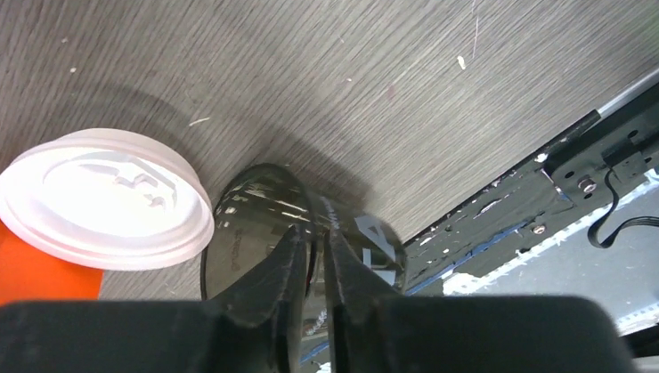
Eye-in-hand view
Q: Which one is farther, camera-wise: the surface at (637, 218) or the surface at (274, 126)?
A: The surface at (637, 218)
Q: which is deeper the surface at (210, 93) or the surface at (251, 167)
A: The surface at (251, 167)
Q: Would you say the surface at (544, 103) or the surface at (371, 8) is farther from the camera?
A: The surface at (544, 103)
